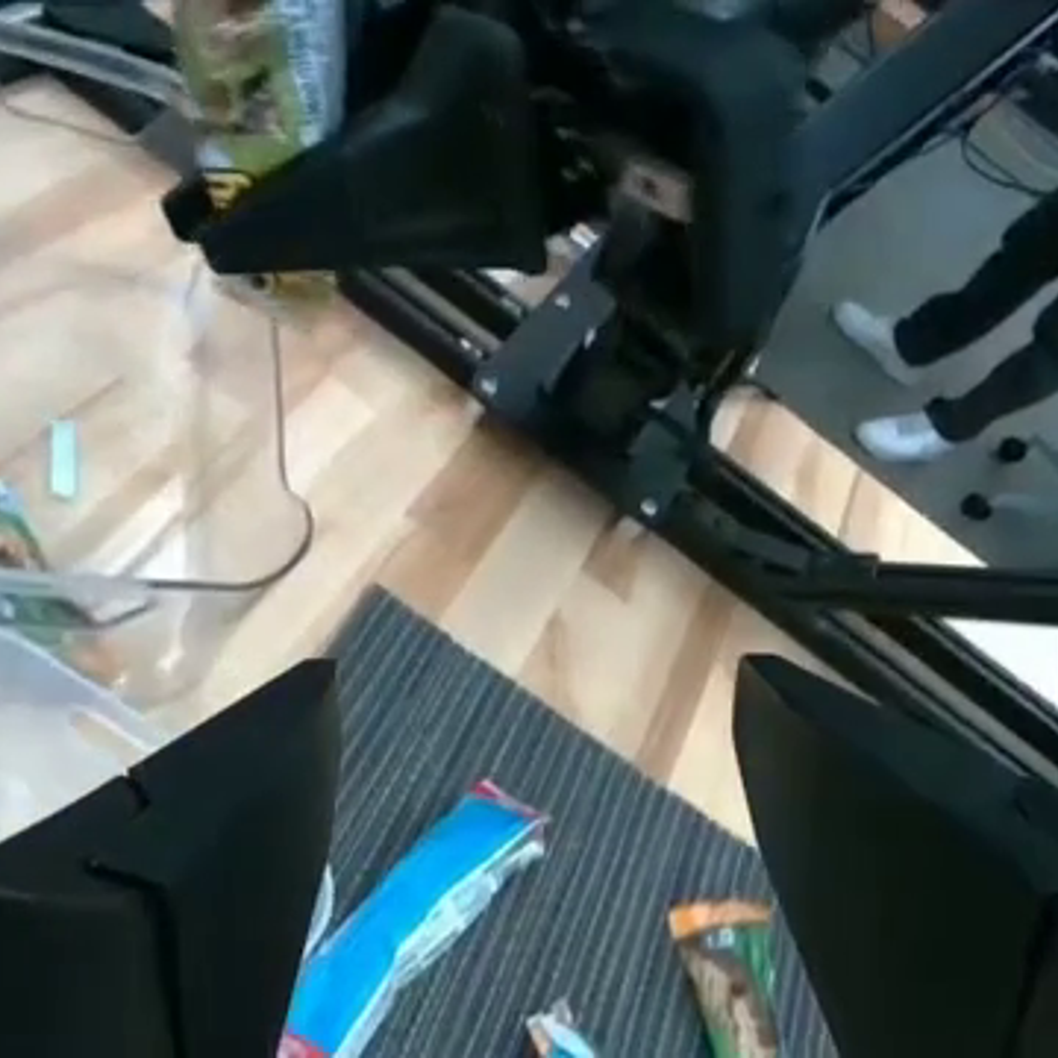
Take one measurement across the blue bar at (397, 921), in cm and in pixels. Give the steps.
True size ≈ 3.4 cm
Edges: (369, 896), (436, 957)
Size in pixels = √((436 − 369)² + (957 − 896)²) = 91 px
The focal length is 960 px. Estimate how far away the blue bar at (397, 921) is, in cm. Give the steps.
Depth = focal length × true size ÷ size in pixels = 960 × 3.4 ÷ 91 = 35.9 cm
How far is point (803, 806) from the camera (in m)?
0.089
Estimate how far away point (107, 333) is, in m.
0.452
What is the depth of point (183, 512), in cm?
41.4
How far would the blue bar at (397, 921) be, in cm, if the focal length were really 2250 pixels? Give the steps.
Depth = focal length × true size ÷ size in pixels = 2250 × 3.4 ÷ 91 = 84.1 cm
